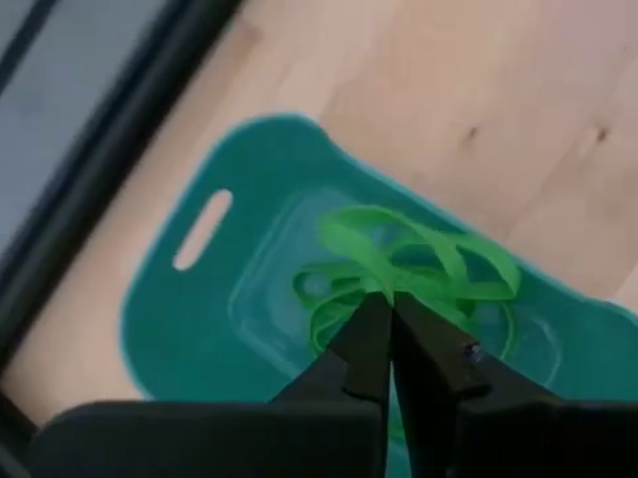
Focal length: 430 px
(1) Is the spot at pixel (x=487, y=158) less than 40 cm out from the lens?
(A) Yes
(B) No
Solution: (A)
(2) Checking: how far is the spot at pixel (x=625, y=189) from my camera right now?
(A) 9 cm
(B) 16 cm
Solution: (B)
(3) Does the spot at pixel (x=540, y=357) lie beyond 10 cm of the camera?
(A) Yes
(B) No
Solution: (A)
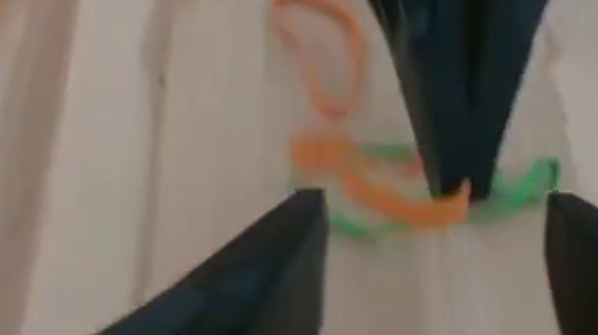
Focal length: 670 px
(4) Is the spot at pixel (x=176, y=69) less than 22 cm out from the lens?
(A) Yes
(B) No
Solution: (B)
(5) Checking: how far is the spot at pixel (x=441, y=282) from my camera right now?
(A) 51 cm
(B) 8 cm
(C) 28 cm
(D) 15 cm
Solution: (C)
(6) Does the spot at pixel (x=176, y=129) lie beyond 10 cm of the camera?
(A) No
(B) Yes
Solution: (B)
